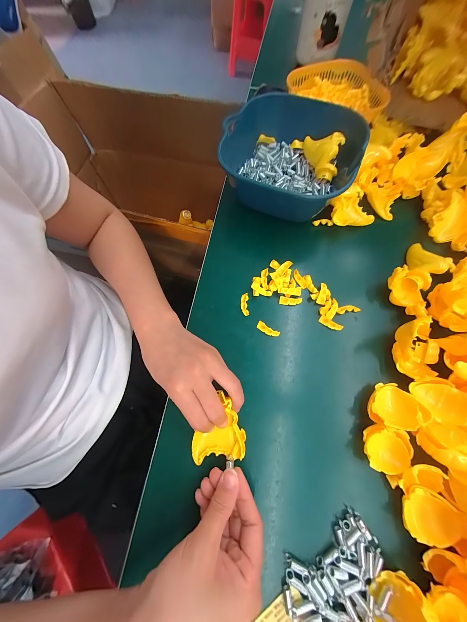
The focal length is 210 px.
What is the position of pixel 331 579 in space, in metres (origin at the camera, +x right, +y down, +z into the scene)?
(0.086, 0.237, 0.185)

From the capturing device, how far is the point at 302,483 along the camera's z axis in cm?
21.8

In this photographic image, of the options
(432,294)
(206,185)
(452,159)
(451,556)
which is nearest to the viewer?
(451,556)

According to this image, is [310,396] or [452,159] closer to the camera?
[310,396]

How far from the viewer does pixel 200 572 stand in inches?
5.77

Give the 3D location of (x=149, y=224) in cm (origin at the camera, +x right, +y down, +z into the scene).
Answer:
(-15.3, -15.6, 38.2)

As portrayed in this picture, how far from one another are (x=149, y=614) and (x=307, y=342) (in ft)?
0.810

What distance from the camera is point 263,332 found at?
0.266 metres

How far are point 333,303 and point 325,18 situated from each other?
507 mm

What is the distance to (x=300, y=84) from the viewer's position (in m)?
0.371

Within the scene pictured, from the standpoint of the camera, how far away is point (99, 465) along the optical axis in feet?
0.946

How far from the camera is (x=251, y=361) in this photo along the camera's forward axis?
257 millimetres

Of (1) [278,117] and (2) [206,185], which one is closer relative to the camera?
(1) [278,117]

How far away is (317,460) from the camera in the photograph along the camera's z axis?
0.223m

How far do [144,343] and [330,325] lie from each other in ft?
0.733

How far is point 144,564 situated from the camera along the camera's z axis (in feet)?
0.615

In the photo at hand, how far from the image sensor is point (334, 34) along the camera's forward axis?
38.3 cm

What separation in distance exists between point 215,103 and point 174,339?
0.531 meters

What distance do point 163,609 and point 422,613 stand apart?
19.0 centimetres

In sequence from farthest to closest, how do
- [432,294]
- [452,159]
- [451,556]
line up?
1. [452,159]
2. [432,294]
3. [451,556]

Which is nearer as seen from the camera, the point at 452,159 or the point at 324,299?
the point at 324,299

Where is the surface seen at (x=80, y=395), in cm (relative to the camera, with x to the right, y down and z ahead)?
(-19.0, 10.6, 26.3)

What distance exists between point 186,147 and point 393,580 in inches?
34.40
